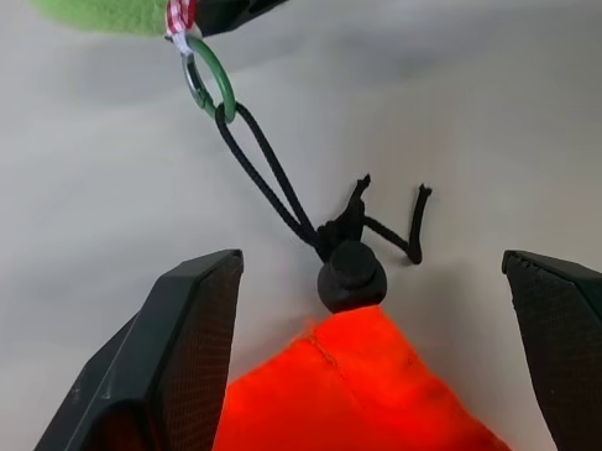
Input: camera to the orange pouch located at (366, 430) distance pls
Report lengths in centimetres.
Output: 10.2 cm.
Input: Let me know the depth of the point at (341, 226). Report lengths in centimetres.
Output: 14.1 cm.
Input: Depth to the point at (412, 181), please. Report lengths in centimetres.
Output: 15.2 cm.
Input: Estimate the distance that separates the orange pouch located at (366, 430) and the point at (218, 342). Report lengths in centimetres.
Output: 4.1 cm.
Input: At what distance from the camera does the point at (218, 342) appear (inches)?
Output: 3.3 in.
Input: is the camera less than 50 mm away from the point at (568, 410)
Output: No.
